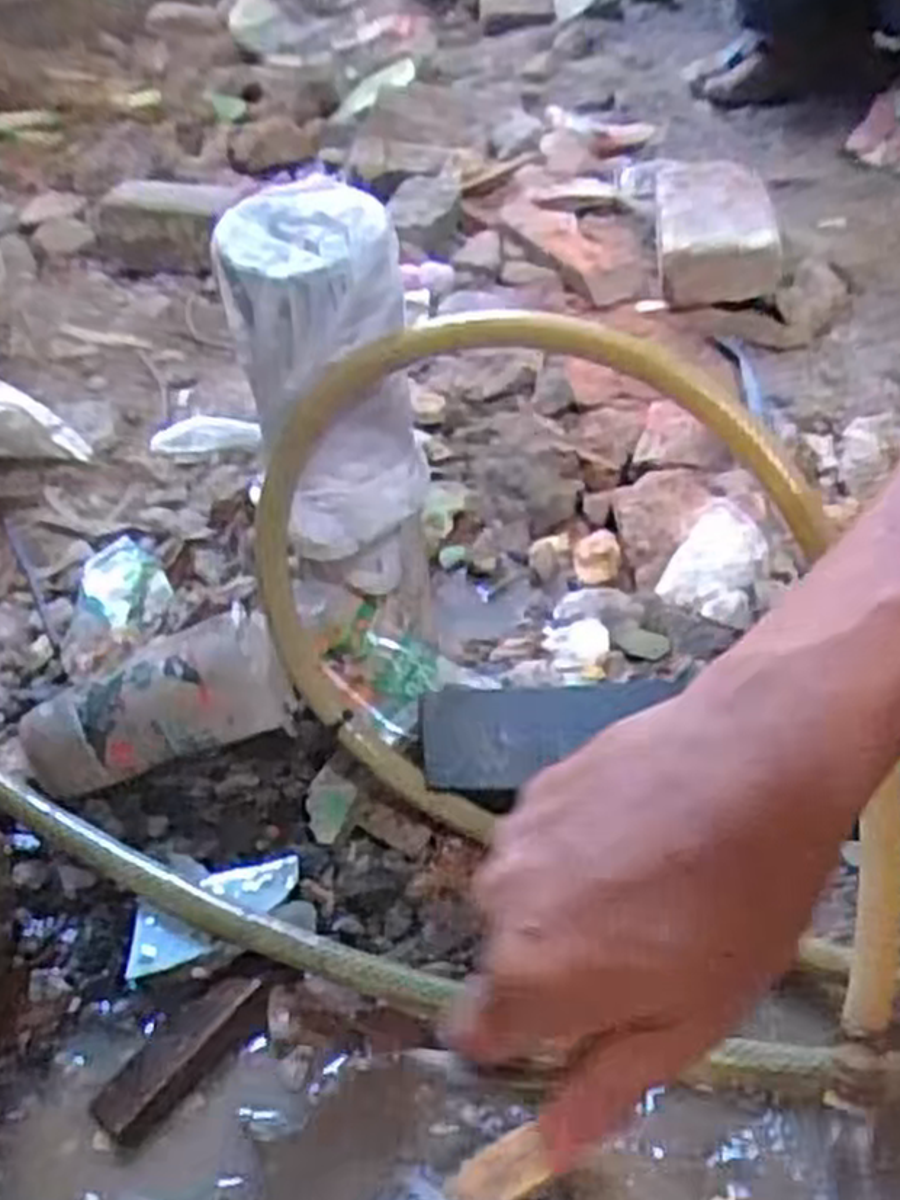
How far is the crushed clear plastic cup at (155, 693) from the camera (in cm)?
69.1
